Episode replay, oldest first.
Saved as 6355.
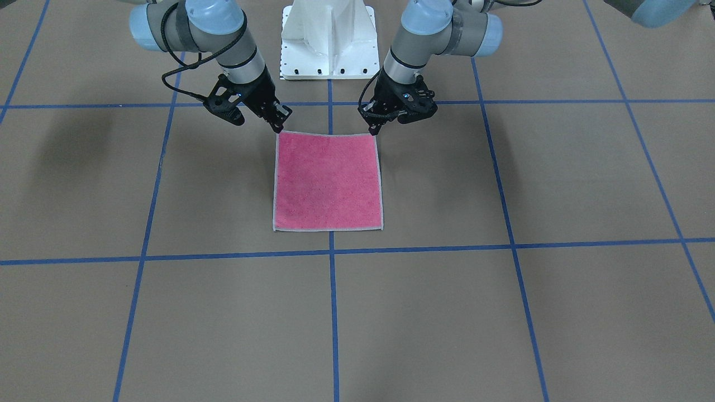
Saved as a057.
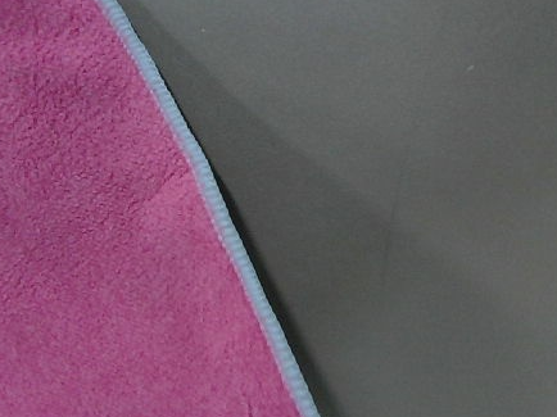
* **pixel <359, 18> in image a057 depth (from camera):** 8 in
